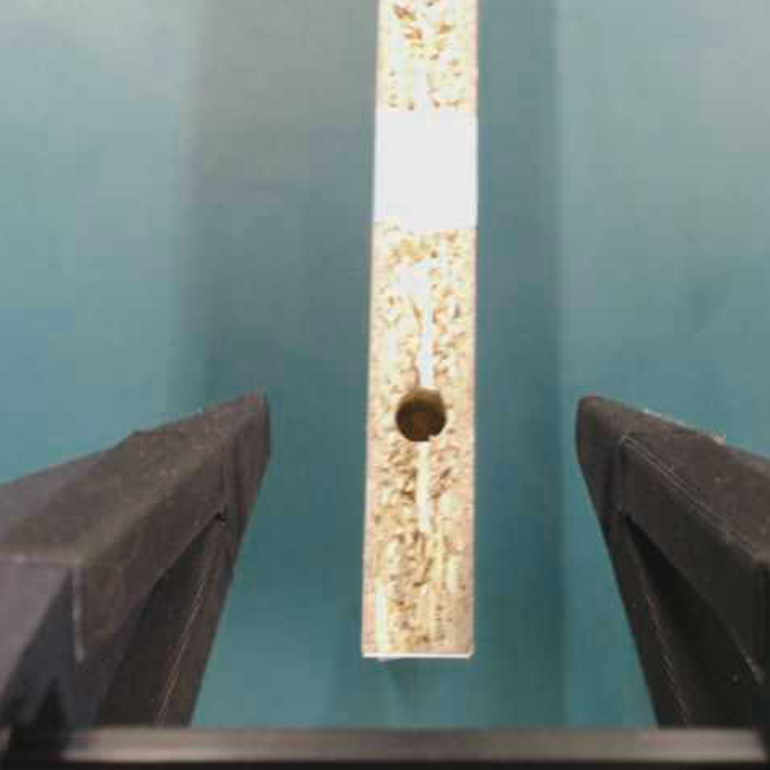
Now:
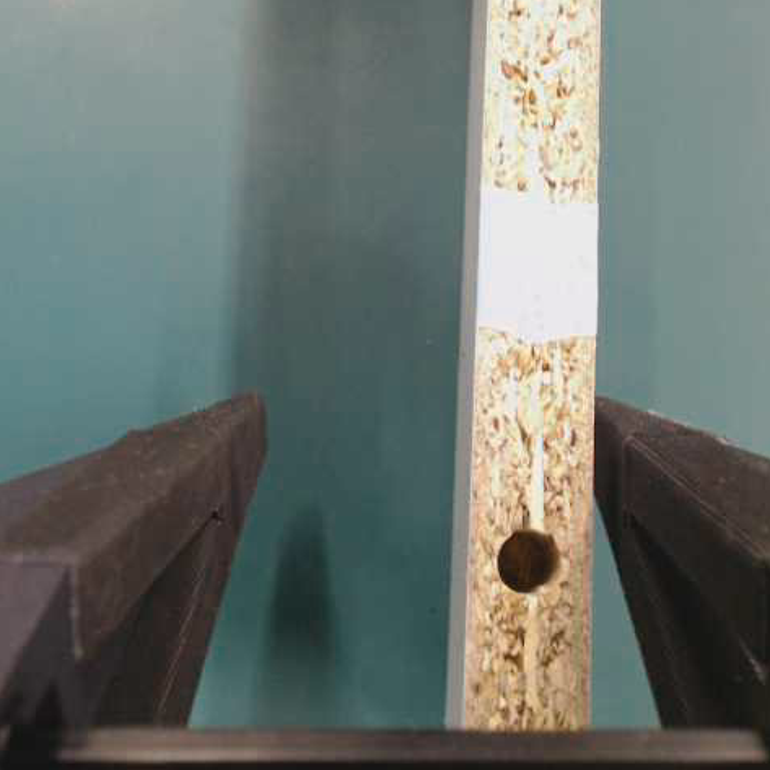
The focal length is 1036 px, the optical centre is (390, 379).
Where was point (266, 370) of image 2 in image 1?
[213, 301]
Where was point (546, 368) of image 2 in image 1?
[433, 255]
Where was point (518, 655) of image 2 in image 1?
[412, 490]
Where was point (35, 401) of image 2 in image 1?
[9, 334]
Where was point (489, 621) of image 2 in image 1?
[386, 463]
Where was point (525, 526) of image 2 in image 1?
[417, 385]
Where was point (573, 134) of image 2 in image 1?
[455, 62]
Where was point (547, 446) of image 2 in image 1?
[435, 319]
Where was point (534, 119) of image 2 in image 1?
[422, 51]
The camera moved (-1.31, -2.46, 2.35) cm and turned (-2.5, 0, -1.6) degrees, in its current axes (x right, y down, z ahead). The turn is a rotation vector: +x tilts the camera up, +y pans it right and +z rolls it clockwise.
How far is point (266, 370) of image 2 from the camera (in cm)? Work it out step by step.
Match in image 1: (213, 301)
Lens distortion: small
Corrected for the turn = (213, 301) rotated by (2.5, 0, 1.6) degrees = (215, 250)
Disparity in y = 250 - 370 = -120 px
Pixels from centre = 250 - 379 = -129 px
Depth = (focal length * move down - pixels from centre * move ahead) / disparity = (1036 * (-2.46) - (-129) * 2.35) / (-120) = (-2548.56 - (-303.15)) / (-120) = -2245.41 / (-120) = 18.7 cm
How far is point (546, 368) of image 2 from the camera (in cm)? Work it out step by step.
Match in image 1: (433, 255)
Lens distortion: small
Corrected for the turn = (433, 255) rotated by (2.5, 0, 1.6) degrees = (437, 210)
Disparity in y = 210 - 368 = -158 px
Pixels from centre = 210 - 379 = -169 px
Depth = (focal length * move down - pixels from centre * move ahead) / disparity = (1036 * (-2.46) - (-169) * 2.35) / (-158) = (-2548.56 - (-397.15)) / (-158) = -2151.41 / (-158) = 13.6 cm
